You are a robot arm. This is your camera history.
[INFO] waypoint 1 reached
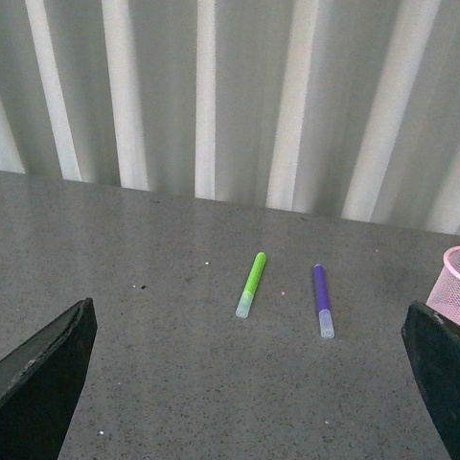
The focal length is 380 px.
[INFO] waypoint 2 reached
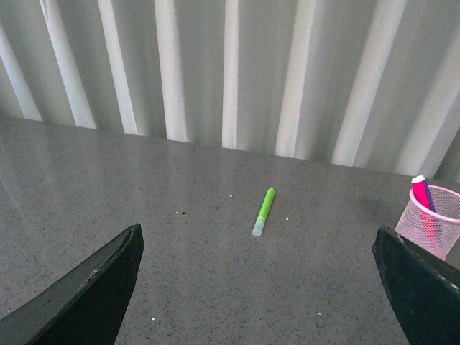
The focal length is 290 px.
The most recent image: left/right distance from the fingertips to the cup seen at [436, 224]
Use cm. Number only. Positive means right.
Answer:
+29.1
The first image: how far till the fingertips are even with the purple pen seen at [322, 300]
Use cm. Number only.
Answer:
31.3
